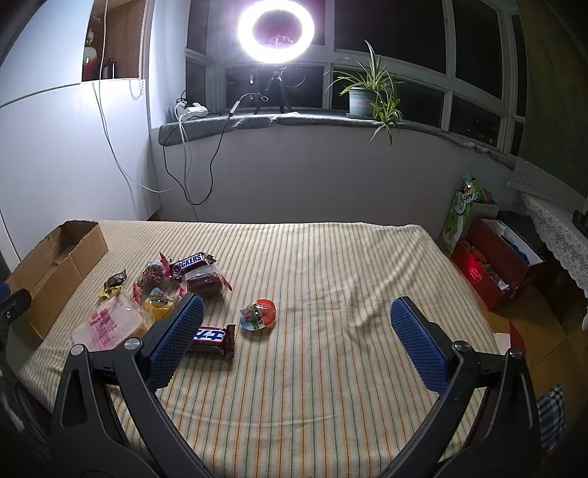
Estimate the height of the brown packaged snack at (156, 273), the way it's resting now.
Approx. 3.6 cm.

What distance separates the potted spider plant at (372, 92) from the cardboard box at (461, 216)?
Approx. 56.9 cm.

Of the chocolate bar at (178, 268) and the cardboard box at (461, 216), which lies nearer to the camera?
The chocolate bar.

